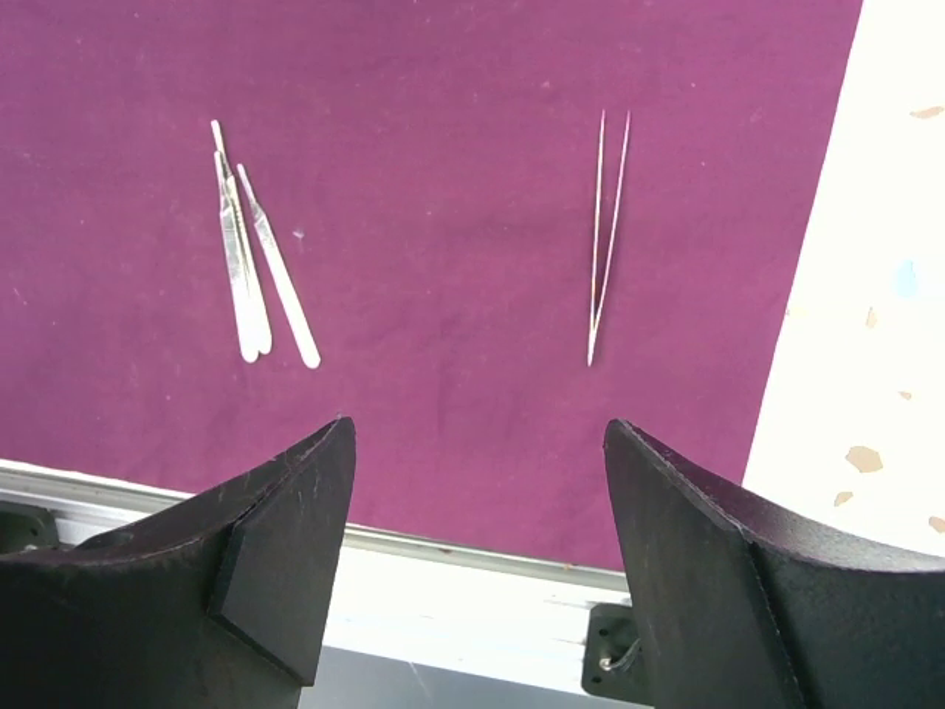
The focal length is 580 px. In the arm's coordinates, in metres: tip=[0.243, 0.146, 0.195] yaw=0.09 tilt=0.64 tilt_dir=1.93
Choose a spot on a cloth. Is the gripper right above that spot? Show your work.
Cloth: pixel (443, 89)
Going straight down, the gripper lands at: (546, 311)
Error right in the image ≈ -0.054 m
Error up in the image ≈ 0.114 m
Image right, in the arm's axes = (cos(yaw), sin(yaw)) = (cos(0.09), sin(0.09)) = (0.996, 0.090)
Image up, in the arm's axes = (-sin(yaw), cos(yaw)) = (-0.090, 0.996)
Move = error right × image right + error up × image up = -0.054 × (0.996, 0.090) + 0.114 × (-0.090, 0.996) = (-0.064, 0.109) m
Target = tip + move = (0.243, 0.146) + (-0.064, 0.109) = (0.179, 0.255) m
Length of the move = √((-0.064)² + 0.109²) = 0.126 m
Lined up (within 0.02 m)? 0.126 ≥ 0.02, so no
